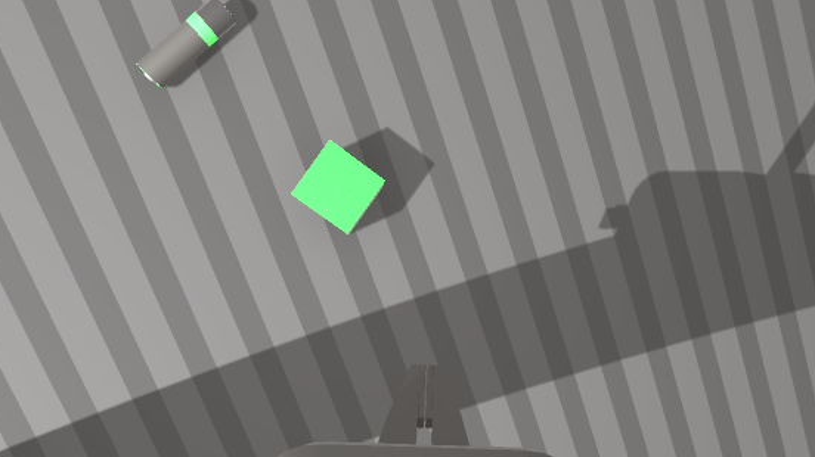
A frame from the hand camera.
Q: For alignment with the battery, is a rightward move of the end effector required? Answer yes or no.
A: No
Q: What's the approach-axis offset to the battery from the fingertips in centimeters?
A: 19.8 centimeters
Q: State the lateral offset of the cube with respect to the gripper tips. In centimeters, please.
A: 5.9 centimeters left
